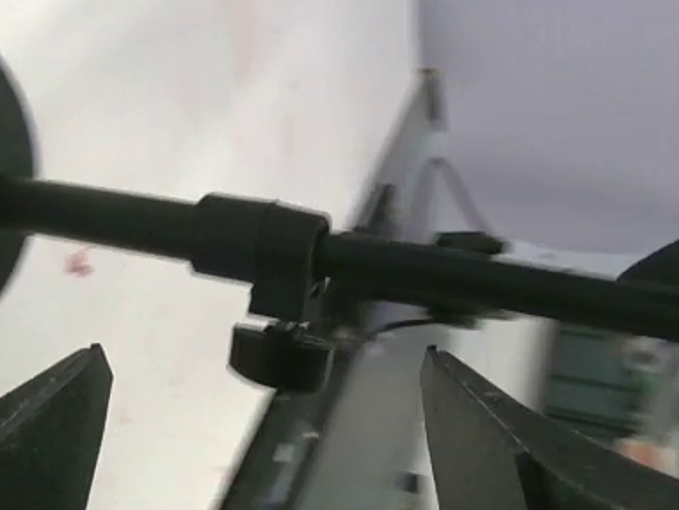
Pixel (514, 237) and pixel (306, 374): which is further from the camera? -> pixel (514, 237)
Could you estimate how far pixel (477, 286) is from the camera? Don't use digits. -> sixteen centimetres
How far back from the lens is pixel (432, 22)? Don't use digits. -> eighty-four centimetres
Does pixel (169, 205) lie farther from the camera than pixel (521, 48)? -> no
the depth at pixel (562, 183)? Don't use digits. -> ninety-four centimetres
